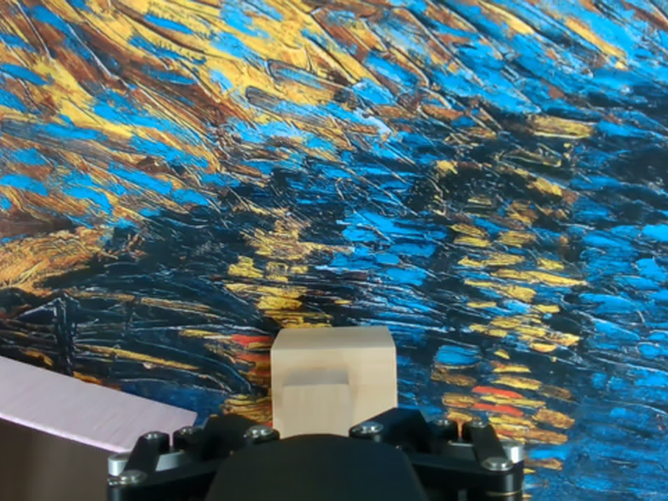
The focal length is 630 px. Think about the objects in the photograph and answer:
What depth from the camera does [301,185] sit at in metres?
0.350

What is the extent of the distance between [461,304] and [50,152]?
244 millimetres

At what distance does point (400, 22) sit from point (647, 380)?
0.240 meters

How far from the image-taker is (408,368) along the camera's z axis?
355mm

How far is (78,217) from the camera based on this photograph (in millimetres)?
352

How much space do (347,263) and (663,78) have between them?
0.643 feet

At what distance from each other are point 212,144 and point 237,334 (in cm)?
10.8

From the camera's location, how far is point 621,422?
0.356 metres

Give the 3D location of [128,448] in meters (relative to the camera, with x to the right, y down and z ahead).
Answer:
(-0.096, 0.092, 0.290)

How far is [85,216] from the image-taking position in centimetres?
35.3

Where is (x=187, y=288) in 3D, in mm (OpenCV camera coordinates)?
(-84, 22, 355)

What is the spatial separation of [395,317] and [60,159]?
8.19 inches

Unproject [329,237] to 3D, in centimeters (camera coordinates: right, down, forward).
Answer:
(-0.3, -0.7, 35.0)

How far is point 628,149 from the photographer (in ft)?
1.137

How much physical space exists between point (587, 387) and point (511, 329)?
5.4cm

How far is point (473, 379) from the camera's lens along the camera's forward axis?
0.355 metres

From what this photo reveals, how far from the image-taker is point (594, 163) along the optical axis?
0.347m

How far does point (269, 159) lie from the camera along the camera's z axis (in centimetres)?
35.0
